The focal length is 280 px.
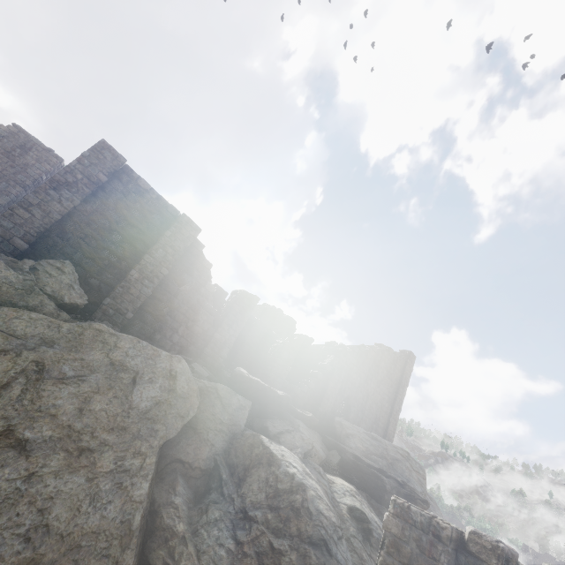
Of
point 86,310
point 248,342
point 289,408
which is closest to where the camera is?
point 86,310

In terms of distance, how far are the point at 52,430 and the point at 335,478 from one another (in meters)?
10.8

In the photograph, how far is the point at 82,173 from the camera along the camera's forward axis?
12.5m

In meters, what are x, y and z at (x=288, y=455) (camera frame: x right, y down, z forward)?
(0.20, 5.89, 9.65)

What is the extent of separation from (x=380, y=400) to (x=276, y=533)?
809 inches

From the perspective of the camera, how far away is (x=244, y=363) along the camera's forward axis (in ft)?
73.4

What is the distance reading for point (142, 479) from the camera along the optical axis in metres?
7.46

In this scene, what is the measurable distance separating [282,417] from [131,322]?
910 centimetres

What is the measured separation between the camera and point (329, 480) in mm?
11641

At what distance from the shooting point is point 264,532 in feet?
24.2

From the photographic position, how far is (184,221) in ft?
49.5

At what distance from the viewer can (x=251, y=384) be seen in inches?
512

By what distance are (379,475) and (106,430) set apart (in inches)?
533

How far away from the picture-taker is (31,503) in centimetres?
610

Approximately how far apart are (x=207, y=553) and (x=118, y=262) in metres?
11.5

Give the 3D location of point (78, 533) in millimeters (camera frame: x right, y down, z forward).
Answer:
(-4507, 5539, 6230)

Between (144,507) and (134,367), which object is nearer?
(144,507)

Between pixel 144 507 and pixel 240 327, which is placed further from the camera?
pixel 240 327

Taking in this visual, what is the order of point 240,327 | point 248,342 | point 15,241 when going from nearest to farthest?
point 15,241, point 240,327, point 248,342

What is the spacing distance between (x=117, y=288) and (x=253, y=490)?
9.97 meters

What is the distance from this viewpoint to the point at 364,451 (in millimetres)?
17969

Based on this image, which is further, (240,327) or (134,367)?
(240,327)

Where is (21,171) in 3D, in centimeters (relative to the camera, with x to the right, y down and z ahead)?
(-2163, -919, 2342)
